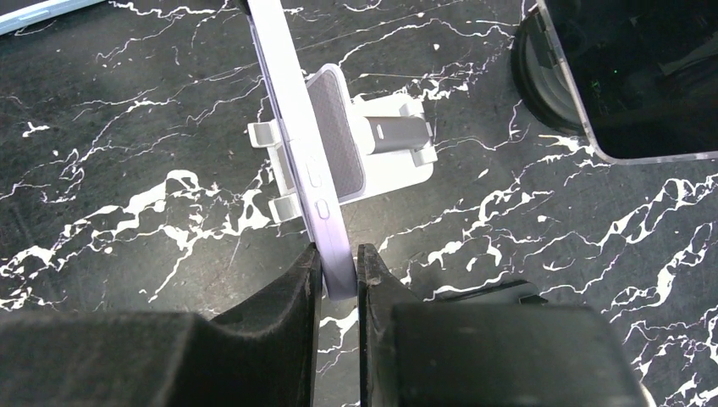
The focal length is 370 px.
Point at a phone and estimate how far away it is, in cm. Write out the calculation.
Position in the image: (290, 101)
Edge pixels: (285, 153), (322, 142)
Apparent size = sqrt((322 - 285)^2 + (153 - 142)^2) = 39 px
True size ≈ 1.5 cm
Depth = focal length * true size / apparent size = 370 * 1.5 / 39 = 14.2 cm
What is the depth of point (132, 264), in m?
0.244
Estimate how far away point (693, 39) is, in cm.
14.4
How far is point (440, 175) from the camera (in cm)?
27.6
